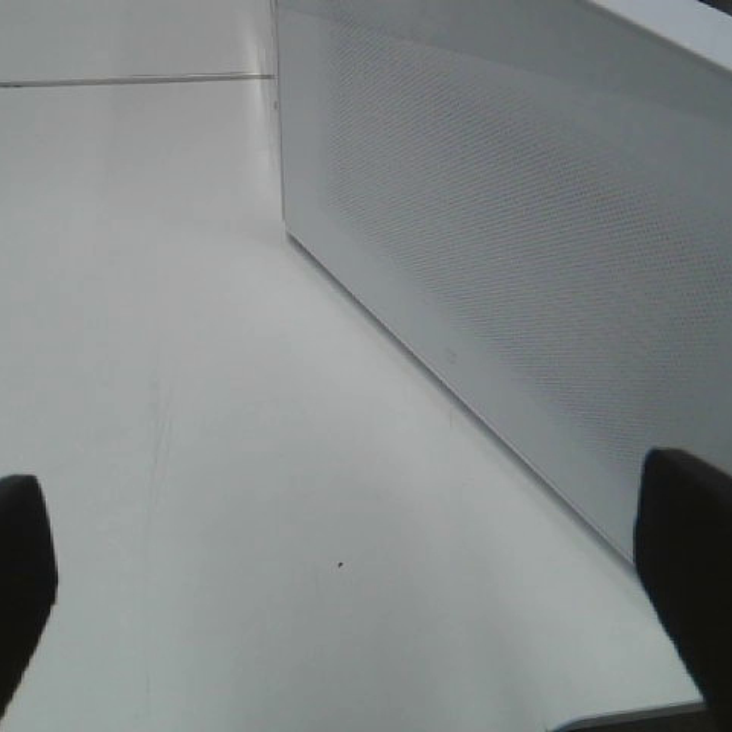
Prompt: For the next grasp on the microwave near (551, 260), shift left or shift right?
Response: Right, I think.

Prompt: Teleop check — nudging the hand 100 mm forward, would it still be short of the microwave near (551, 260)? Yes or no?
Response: Yes

